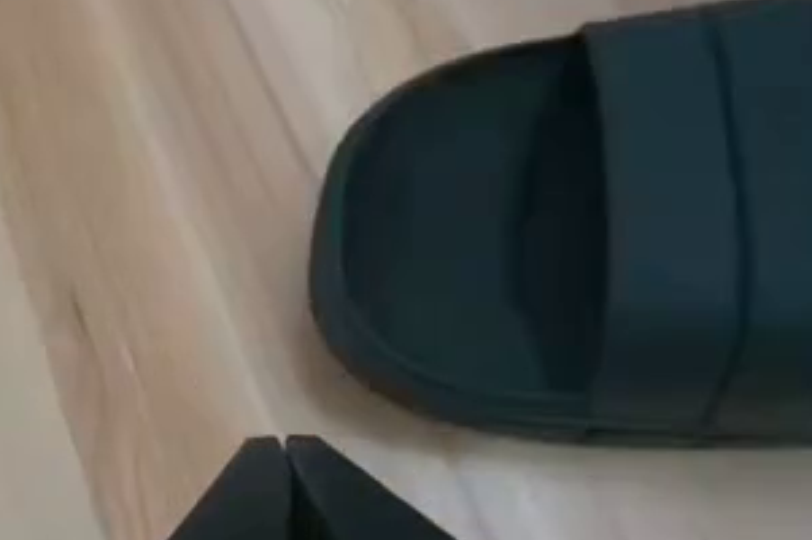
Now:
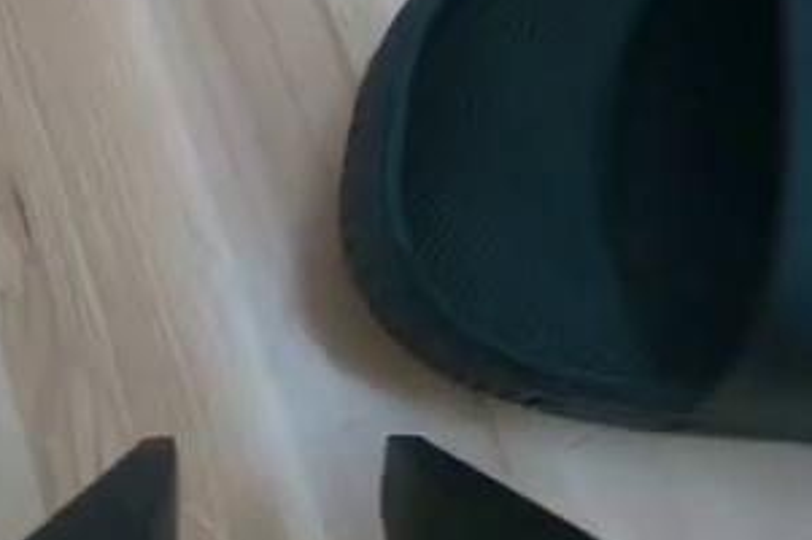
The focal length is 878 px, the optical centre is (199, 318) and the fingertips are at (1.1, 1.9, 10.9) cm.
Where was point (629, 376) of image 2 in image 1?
[536, 391]
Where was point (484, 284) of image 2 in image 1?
[416, 330]
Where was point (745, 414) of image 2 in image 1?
[622, 412]
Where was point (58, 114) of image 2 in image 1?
[104, 244]
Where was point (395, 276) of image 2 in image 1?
[349, 329]
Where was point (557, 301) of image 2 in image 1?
[473, 337]
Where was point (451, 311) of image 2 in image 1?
[401, 357]
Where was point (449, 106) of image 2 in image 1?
[379, 204]
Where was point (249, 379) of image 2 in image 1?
[255, 427]
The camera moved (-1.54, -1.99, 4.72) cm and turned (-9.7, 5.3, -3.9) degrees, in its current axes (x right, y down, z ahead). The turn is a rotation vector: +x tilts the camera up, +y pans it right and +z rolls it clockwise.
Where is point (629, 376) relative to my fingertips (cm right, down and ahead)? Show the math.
Same point in image 1: (536, 391)
Lens distortion: small
Corrected for the turn = (536, 391) rotated by (9.7, -5.3, 3.9) degrees = (445, 261)
Disparity in x = 445 - 629 = -184 px
Pixels from centre = 445 - 199 = 246 px
Depth = (focal length * move right - pixels from centre * move ahead) / disparity = (878 * (-1.54) - 246 * 4.72) / (-184) = (-1352.12 - 1161.12) / (-184) = -2513.24 / (-184) = 13.7 cm
Right of the camera = (x - centre x) * depth / focal length = (629 - 199) * 13.7 / 878 = 6.7 cm
Down from the camera = (y - centre y) * depth / focal length = (376 - 318) * 13.7 / 878 = 0.9 cm
From the fingertips = (right, down, depth) - fingertips = (6.7, 0.9, 13.7) - (1.1, 1.9, 10.9) = (5.6, -1.0, 2.8) cm
If I closed now, would that point be between the fingertips? no
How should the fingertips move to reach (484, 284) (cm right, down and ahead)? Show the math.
Same point in image 1: (416, 330)
Lens distortion: small
Corrected for the turn = (416, 330) rotated by (9.7, -5.3, 3.9) degrees = (337, 193)
Disparity in x = 337 - 484 = -147 px
Pixels from centre = 337 - 199 = 138 px
Depth = (focal length * move right - pixels from centre * move ahead) / disparity = (878 * (-1.54) - 138 * 4.72) / (-147) = (-1352.12 - 651.36) / (-147) = -2003.48 / (-147) = 13.6 cm
Right of the camera = (x - centre x) * depth / focal length = (484 - 199) * 13.6 / 878 = 4.4 cm
Down from the camera = (y - centre y) * depth / focal length = (284 - 318) * 13.6 / 878 = -0.5 cm
From the fingertips = (right, down, depth) - fingertips = (4.4, -0.5, 13.6) - (1.1, 1.9, 10.9) = (3.3, -2.4, 2.7) cm
If I closed now, would that point be between the fingertips? no
